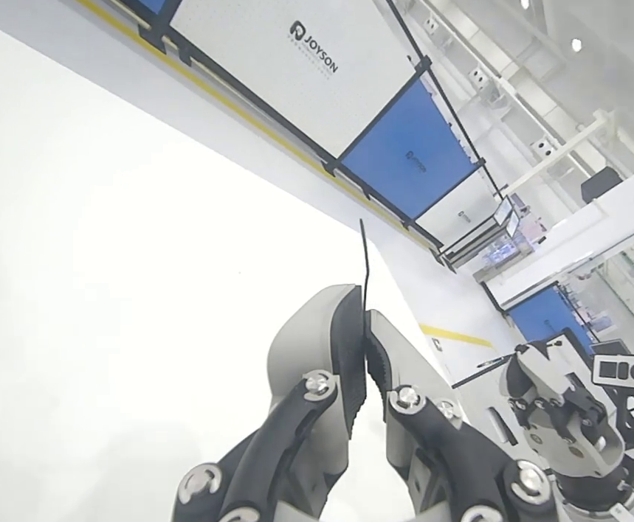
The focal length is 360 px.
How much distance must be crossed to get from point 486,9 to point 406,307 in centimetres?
659.1

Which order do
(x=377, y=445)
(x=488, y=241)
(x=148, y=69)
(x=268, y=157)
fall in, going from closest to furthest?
(x=377, y=445) → (x=148, y=69) → (x=268, y=157) → (x=488, y=241)

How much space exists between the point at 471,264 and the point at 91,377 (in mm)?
4383

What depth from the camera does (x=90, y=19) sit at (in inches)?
68.75

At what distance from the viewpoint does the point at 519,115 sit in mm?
5024

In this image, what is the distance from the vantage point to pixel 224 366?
0.294 metres

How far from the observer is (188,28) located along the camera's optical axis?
6.665ft

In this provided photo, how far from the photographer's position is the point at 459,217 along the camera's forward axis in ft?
11.126

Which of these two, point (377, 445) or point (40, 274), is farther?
point (377, 445)

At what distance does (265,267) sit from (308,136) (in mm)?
2303

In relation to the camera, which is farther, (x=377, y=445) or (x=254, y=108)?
(x=254, y=108)

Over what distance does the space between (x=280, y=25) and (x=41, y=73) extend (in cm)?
199.5

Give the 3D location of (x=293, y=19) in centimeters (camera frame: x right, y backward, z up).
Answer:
(-10.7, -202.6, 128.0)

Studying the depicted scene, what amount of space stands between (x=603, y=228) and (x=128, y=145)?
13.231 feet

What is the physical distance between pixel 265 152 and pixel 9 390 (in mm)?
2046

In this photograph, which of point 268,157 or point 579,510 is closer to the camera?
point 579,510

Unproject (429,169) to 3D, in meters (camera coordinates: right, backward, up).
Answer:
(0.985, -2.892, 0.783)

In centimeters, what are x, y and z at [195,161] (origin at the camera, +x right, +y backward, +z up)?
(-14.8, -46.5, 12.1)

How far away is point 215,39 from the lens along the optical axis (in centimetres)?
207.8

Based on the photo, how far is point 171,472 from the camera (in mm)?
213

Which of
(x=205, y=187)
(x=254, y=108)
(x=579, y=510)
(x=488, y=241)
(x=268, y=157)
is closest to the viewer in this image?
(x=579, y=510)

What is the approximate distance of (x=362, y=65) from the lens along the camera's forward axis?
2230 mm

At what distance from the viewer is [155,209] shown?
36.1 centimetres
